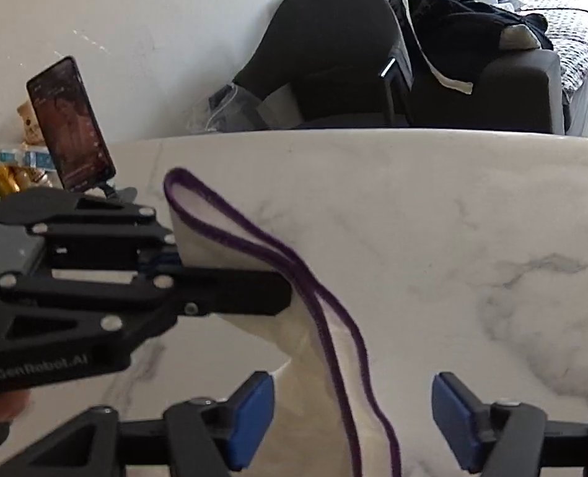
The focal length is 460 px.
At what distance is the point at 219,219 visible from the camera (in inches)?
6.37

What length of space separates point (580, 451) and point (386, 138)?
41.0cm

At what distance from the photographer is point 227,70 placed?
1.254 metres

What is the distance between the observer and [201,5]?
3.755ft

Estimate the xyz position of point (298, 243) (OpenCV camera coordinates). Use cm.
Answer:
(0.4, 0.4, 36.9)

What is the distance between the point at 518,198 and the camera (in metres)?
0.313

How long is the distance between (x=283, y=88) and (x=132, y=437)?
51.85 inches

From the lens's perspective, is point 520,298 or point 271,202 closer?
point 520,298

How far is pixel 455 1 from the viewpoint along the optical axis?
3.687 ft

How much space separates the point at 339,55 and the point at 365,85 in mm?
104

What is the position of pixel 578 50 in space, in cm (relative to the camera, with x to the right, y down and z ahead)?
(99.1, -70.7, 133.4)

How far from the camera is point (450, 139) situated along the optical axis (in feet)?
1.342

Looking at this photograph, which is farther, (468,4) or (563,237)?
(468,4)

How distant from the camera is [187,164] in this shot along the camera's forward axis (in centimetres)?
59.6

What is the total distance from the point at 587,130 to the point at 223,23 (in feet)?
4.408

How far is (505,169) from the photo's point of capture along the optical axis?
344 mm

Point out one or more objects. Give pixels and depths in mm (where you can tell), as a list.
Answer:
- towel (319,351)
- phone (71,122): 508 mm
- dark grey sofa (524,78): 942 mm

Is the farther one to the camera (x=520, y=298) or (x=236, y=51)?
(x=236, y=51)
